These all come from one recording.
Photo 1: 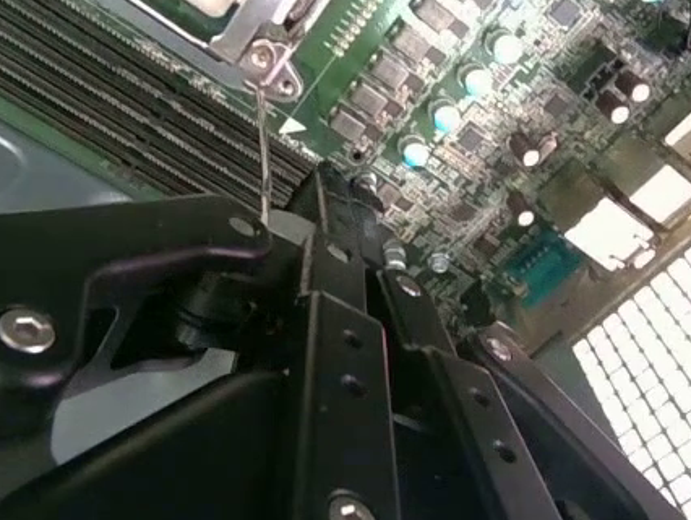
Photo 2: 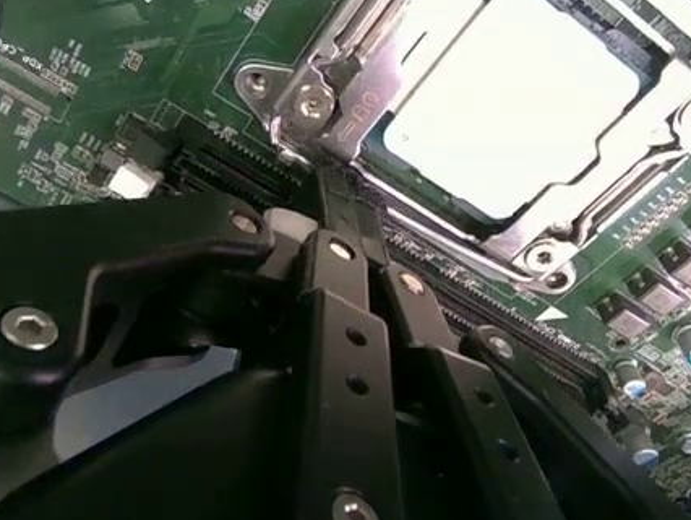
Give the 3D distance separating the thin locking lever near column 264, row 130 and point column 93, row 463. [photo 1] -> 15.2 cm
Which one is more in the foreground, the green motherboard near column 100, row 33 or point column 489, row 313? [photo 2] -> the green motherboard near column 100, row 33
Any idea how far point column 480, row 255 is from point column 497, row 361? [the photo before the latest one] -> 12.6 cm
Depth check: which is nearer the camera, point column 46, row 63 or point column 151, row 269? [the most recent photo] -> point column 151, row 269
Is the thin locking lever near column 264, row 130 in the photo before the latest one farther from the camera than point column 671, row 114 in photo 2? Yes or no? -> yes
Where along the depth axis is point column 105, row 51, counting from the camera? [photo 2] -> 13.7 cm
